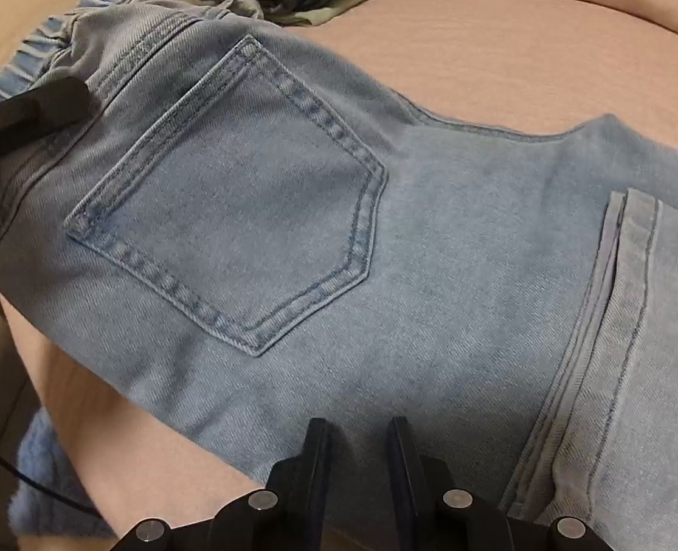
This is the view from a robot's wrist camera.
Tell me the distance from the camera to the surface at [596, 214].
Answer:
0.119 m
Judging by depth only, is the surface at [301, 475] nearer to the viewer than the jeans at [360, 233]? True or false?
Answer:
true
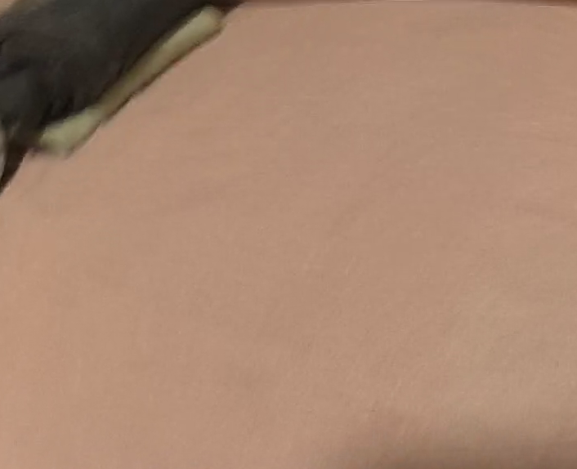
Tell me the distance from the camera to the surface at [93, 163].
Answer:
0.308 m
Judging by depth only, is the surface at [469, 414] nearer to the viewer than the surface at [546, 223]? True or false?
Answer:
true
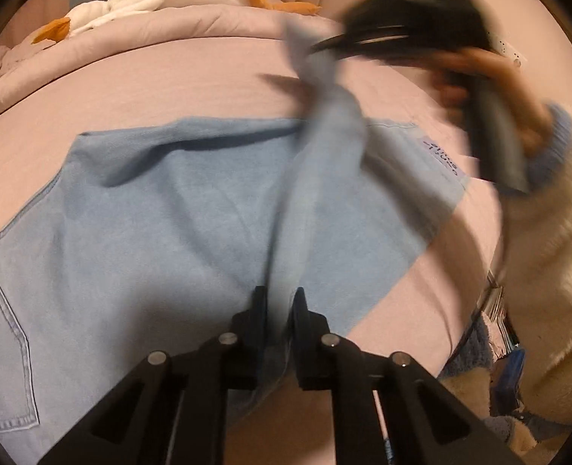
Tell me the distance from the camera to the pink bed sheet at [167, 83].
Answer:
0.204 m
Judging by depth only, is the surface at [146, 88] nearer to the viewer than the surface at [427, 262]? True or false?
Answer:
false
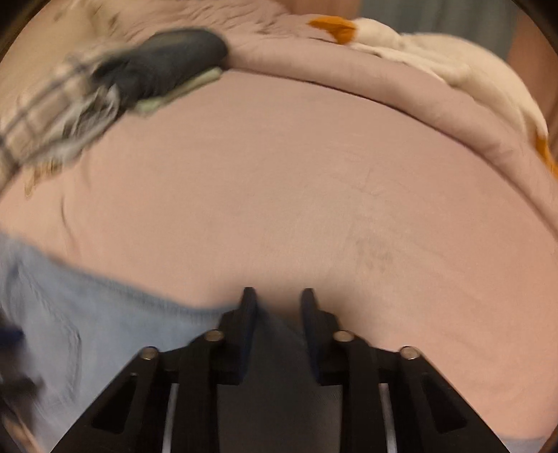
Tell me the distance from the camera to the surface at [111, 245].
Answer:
0.141 m
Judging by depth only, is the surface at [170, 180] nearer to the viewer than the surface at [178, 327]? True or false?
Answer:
false
